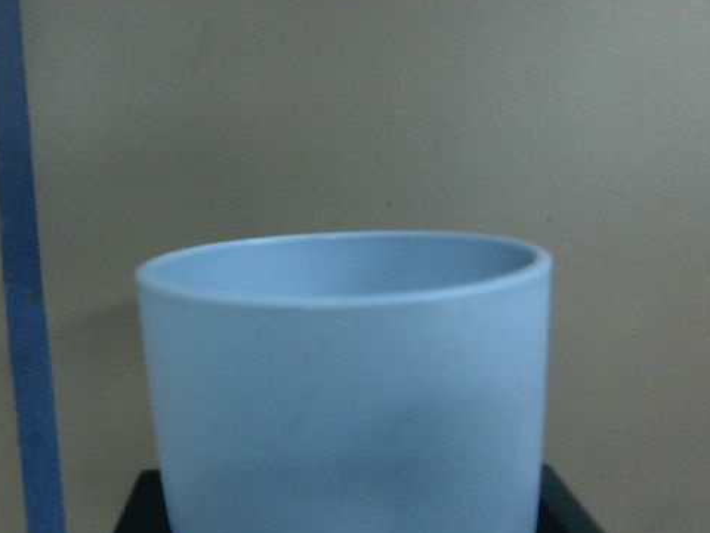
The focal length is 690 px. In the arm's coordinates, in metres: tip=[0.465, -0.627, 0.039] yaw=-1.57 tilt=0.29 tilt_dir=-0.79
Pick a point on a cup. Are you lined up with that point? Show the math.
Cup: at (345, 382)
Going straight down, the gripper lands at: (343, 495)
Gap right in the picture ≈ -0.011 m
Gap up in the picture ≈ 0.031 m
Picture right, in the arm's axes = (cos(yaw), sin(yaw)) = (cos(-1.57), sin(-1.57)) = (0.001, -1.000)
Picture up, in the arm's axes = (-sin(yaw), cos(yaw)) = (1.000, 0.001)
Move = gap right × picture right + gap up × picture up = -0.011 × (0.001, -1.000) + 0.031 × (1.000, 0.001) = (0.031, 0.011) m
New position = tip + move = (0.465, -0.627) + (0.031, 0.011) = (0.496, -0.616) m
Distance to move = √(0.031² + 0.011²) = 0.033 m
Lined up (within 0.02 m)? 0.033 ≥ 0.02, so no
